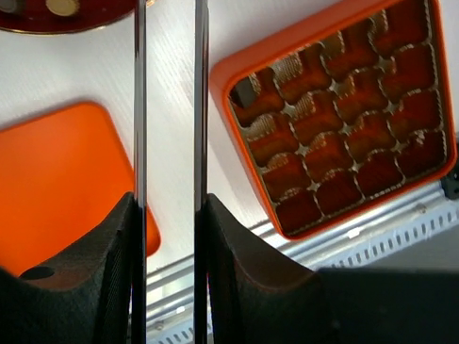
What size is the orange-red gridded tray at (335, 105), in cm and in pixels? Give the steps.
Physical size ≈ 18.6 cm
Edge pixels: (242, 157), (444, 64)
Apparent size = sqrt((444 - 242)^2 + (157 - 64)^2) = 222 px
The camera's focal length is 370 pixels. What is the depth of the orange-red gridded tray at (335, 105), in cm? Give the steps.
Distance = focal length * physical size / apparent size = 370 * 18.6 / 222 = 31.0 cm
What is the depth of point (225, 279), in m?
0.079
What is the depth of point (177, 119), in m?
0.356
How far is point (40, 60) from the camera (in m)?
0.317
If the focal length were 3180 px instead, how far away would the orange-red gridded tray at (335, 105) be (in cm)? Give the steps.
Distance = focal length * physical size / apparent size = 3180 * 18.6 / 222 = 266.4 cm
